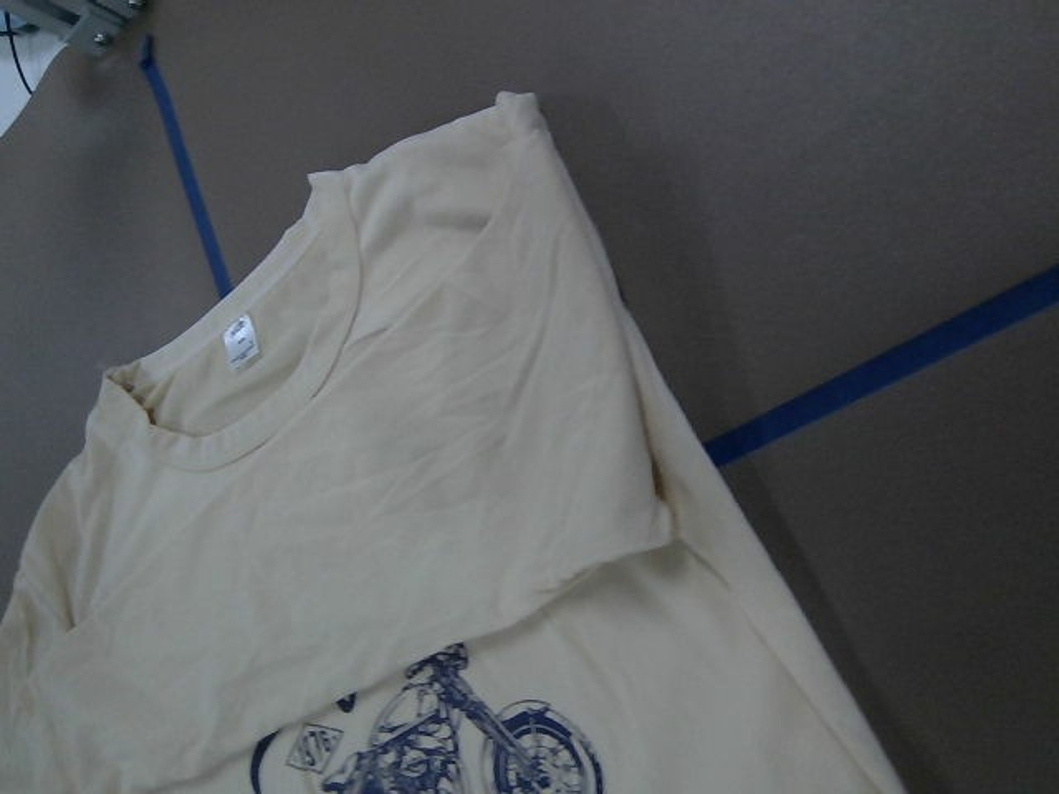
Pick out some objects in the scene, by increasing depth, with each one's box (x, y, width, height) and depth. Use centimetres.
- blue tape: [705, 265, 354, 201], 23.1 cm
- cream t-shirt: [0, 93, 902, 701], 32.9 cm
- blue tape: [139, 36, 93, 262], 40.6 cm

